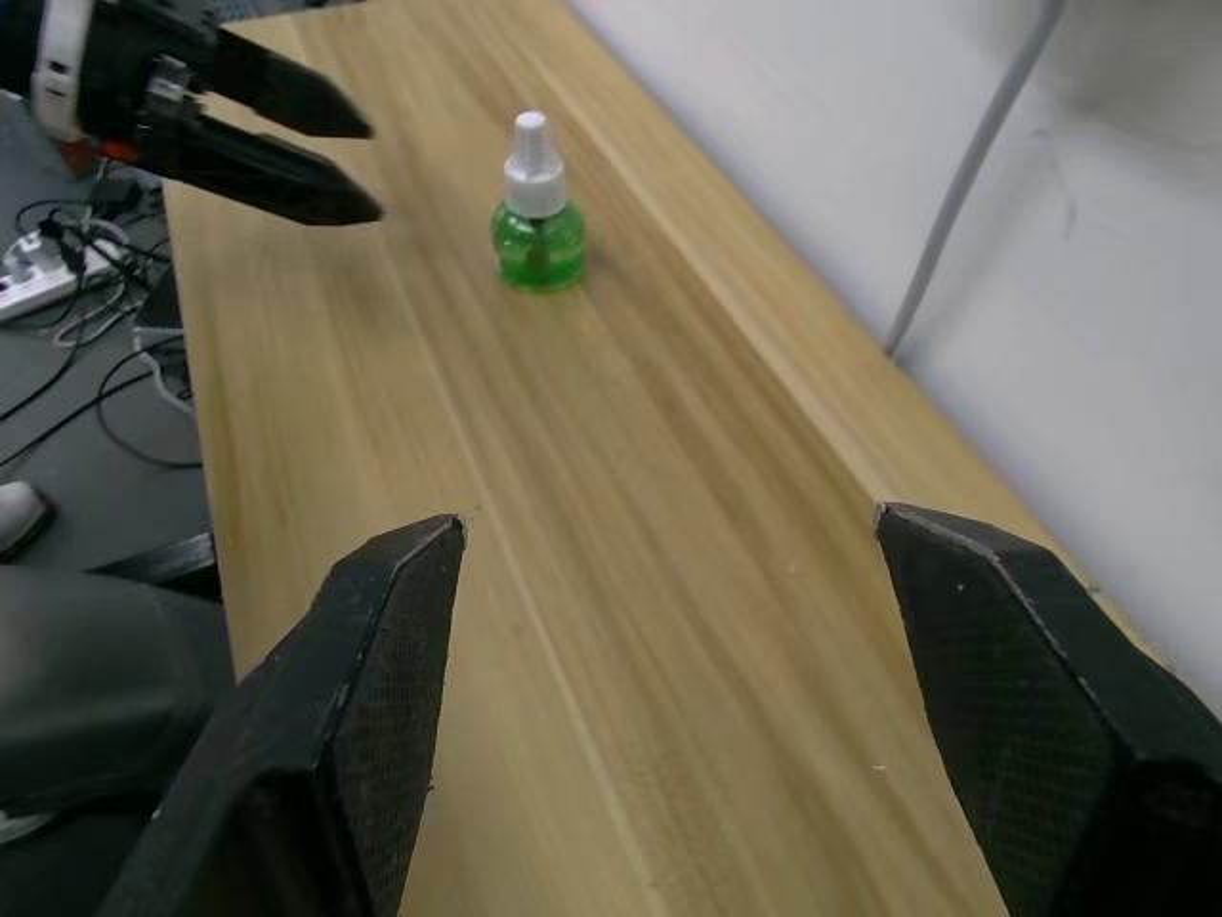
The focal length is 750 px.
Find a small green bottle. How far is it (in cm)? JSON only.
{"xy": [537, 224], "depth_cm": 34.2}
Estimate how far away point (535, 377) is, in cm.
33.3
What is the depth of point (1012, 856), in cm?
7.1
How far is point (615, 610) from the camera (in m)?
0.266
